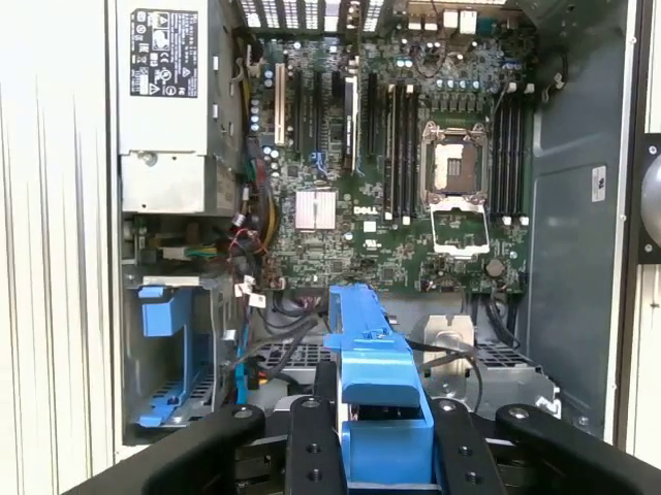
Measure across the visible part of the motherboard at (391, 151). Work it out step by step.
True size ≈ 29.5 cm
Opposite edges: (391, 32), (393, 292)
Size in pixels = sqrt((393 - 391)^2 + (292 - 32)^2) = 260 px
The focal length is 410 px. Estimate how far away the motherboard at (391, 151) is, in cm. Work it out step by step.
Depth = focal length * true size / size in pixels = 410 * 29.5 / 260 = 46.5 cm
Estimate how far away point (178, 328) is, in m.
0.343
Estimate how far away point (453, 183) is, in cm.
46.9
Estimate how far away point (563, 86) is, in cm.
42.3
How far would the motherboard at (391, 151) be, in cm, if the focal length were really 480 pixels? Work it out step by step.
Depth = focal length * true size / size in pixels = 480 * 29.5 / 260 = 54.5 cm
